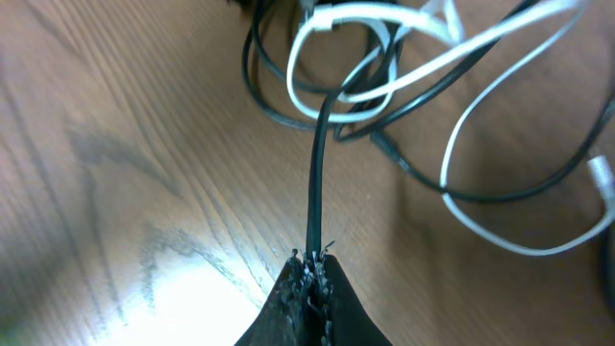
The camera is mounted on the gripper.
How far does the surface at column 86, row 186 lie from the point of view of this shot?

23 centimeters

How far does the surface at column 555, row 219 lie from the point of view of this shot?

20 centimeters

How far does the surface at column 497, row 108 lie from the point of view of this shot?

22 centimeters

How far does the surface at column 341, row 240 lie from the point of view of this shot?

21 centimeters

